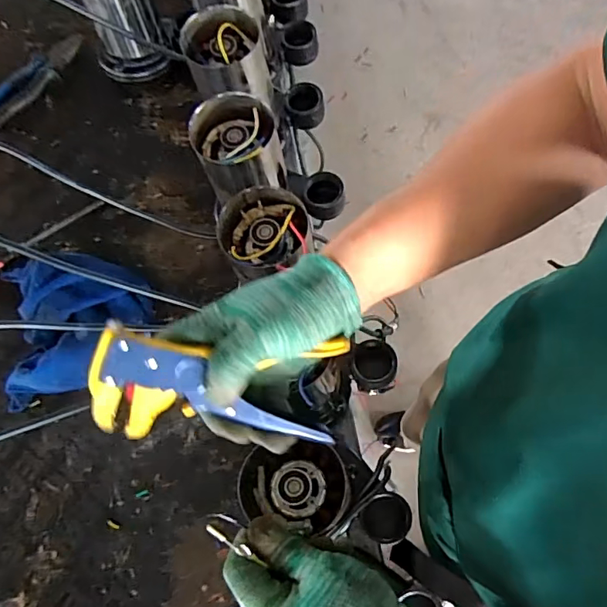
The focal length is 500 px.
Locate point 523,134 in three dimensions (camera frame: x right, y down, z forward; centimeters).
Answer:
(15.8, -11.9, 36.2)

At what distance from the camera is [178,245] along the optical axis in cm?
71.3

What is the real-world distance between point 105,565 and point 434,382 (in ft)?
1.46

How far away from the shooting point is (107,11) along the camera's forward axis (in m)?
0.73

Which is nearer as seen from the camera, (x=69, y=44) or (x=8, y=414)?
(x=8, y=414)

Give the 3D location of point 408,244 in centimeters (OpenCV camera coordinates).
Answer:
(7.6, -4.0, 35.7)

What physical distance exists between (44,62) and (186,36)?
12.12 inches

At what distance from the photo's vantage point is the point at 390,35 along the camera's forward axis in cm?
182.6

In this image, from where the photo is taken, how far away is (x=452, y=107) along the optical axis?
5.720 ft

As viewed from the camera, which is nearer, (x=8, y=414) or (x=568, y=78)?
(x=568, y=78)

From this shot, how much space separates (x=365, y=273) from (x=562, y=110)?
18.0 cm

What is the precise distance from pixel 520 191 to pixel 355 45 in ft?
5.34

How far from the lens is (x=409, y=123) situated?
172.6 cm

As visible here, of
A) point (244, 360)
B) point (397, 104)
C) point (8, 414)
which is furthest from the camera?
point (397, 104)

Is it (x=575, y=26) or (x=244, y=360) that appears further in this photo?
(x=575, y=26)

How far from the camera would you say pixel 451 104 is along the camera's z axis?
1746mm

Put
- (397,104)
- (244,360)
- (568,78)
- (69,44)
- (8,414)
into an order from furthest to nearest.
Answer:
1. (397,104)
2. (69,44)
3. (8,414)
4. (568,78)
5. (244,360)

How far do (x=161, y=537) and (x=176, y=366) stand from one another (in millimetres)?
335

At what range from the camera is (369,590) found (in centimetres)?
30.8

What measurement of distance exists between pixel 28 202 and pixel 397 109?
1.31m

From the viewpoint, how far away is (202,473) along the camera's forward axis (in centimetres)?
58.7

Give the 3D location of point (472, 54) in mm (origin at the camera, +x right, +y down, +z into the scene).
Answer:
(593, -853, 1813)

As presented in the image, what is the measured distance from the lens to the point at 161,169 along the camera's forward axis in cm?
75.7
